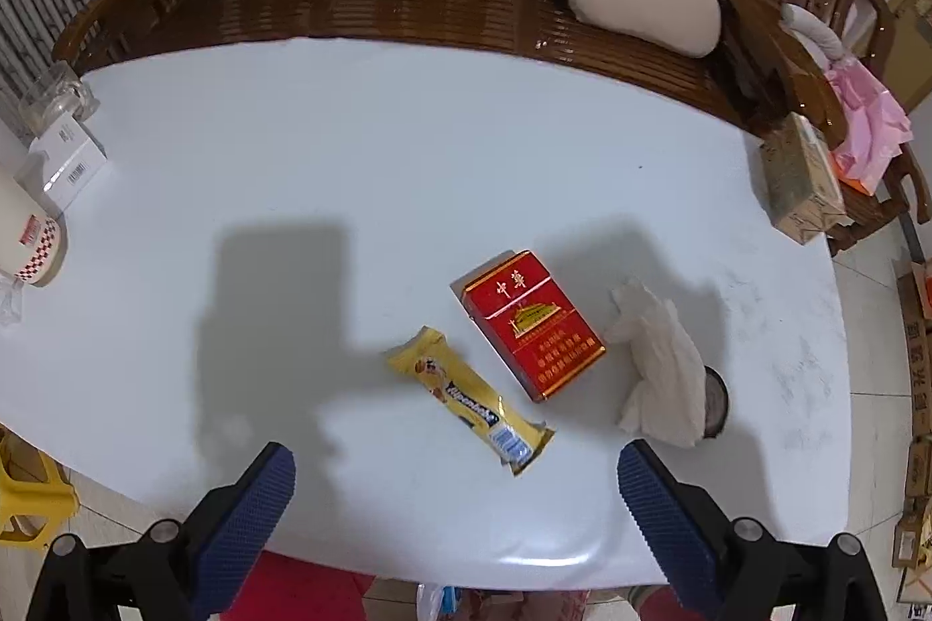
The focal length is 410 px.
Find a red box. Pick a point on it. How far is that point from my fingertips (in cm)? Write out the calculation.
Where the fingertips would meet: pixel (453, 436), depth ≈ 13.1 cm
Red box: pixel (534, 327), depth ≈ 25.8 cm
Ahead = object depth - fingertip depth = 25.8 - 13.1 = 12.7 cm
Right of the fingertips ≈ 5.1 cm
Down from the fingertips ≈ -3.6 cm
Straight-line distance = sqrt(ahead^2 + right^2 + down^2) = sqrt(12.7^2 + 5.1^2 + (-3.6)^2) = 14.2 cm
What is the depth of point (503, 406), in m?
0.233
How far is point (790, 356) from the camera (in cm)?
29.1
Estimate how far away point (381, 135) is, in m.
0.319
